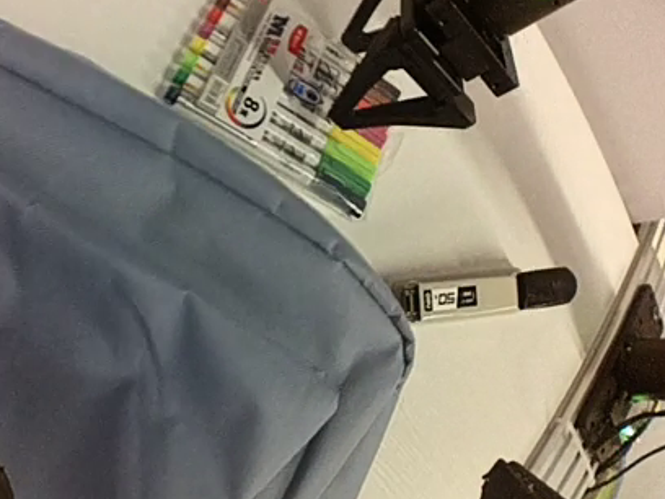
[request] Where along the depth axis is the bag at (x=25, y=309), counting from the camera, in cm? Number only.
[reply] 16.6
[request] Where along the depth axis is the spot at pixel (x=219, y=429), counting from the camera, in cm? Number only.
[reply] 18.1
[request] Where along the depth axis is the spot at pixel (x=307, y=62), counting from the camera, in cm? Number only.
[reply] 33.7
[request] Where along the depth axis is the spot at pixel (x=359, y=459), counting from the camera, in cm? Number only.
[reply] 24.0
